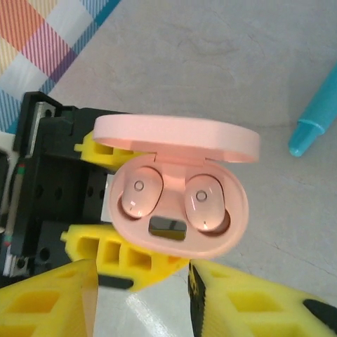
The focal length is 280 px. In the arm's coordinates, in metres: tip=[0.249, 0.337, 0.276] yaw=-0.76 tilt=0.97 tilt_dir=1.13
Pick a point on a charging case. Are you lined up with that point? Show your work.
Charging case: pixel (174, 199)
Spot straight below the gripper: (174, 279)
Error right in the picture ≈ 0.009 m
Error up in the picture ≈ 0.029 m
Picture right, in the arm's axes = (cos(yaw), sin(yaw)) = (cos(-0.76), sin(-0.76)) = (0.725, -0.689)
Picture up, in the arm's axes = (-sin(yaw), cos(yaw)) = (0.689, 0.725)
Move = error right × picture right + error up × picture up = 0.009 × (0.725, -0.689) + 0.029 × (0.689, 0.725) = (0.027, 0.015) m
Goal = tip + move = (0.249, 0.337) + (0.027, 0.015) = (0.276, 0.352) m
Distance to move = √(0.027² + 0.015²) = 0.031 m
Lined up (within 0.02 m)? 0.031 ≥ 0.02, so no
